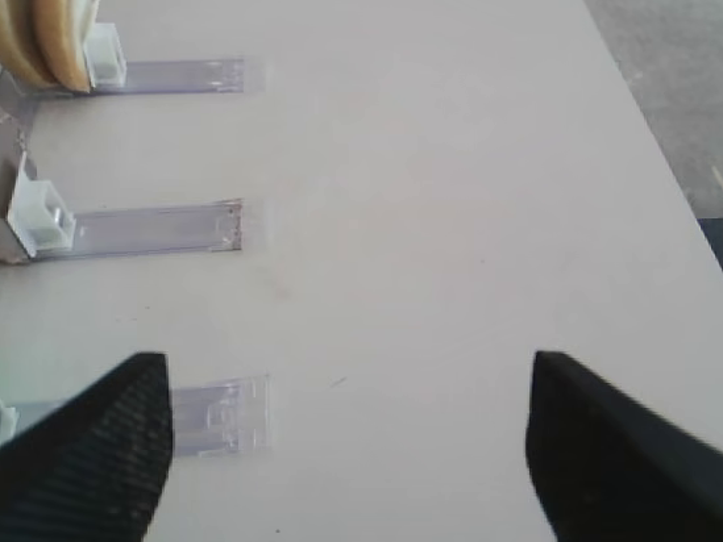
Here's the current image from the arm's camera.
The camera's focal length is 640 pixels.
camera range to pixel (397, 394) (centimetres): 34.1
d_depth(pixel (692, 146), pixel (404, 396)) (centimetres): 123.3
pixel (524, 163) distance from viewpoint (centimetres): 44.1
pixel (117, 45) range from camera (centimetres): 46.1
